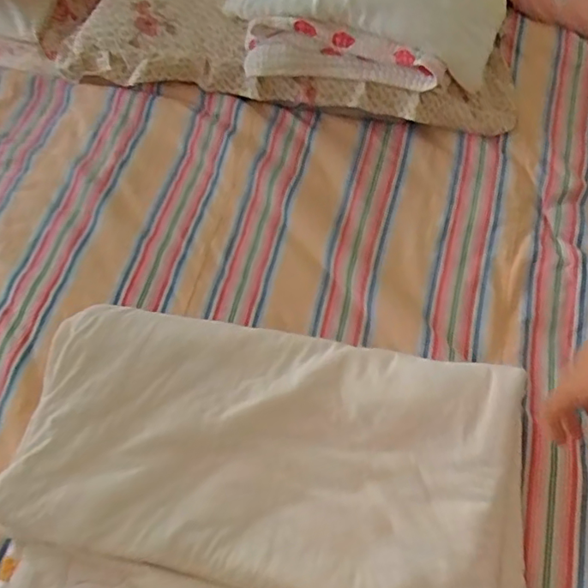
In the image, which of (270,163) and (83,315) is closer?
(83,315)

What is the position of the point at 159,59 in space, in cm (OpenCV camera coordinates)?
(-20.9, -36.9, 89.1)

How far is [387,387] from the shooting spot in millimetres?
595

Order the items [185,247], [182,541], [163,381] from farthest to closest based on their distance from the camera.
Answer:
[185,247] > [163,381] > [182,541]

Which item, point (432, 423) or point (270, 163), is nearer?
point (432, 423)

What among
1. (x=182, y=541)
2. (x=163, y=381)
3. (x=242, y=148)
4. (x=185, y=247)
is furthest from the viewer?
(x=242, y=148)

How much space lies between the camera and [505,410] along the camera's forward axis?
56.6 centimetres

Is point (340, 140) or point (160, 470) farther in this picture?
point (340, 140)

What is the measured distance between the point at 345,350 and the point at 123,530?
30.5 cm

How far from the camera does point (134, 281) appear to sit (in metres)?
0.765

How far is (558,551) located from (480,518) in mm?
95

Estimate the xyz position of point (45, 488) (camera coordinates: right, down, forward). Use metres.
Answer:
(-0.256, 0.203, 0.566)

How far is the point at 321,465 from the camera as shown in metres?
0.576

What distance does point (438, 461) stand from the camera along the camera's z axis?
559 mm

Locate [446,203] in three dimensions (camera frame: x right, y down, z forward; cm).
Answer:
(22.9, -13.4, 80.0)

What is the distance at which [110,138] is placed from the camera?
887 mm

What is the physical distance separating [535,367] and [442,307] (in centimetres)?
13.7

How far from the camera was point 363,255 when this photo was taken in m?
0.748

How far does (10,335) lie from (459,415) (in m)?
0.592

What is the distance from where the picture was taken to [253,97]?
2.953 feet

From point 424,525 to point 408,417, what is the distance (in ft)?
0.368

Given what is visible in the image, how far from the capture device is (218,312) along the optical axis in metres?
0.742

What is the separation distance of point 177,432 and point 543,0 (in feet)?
3.074
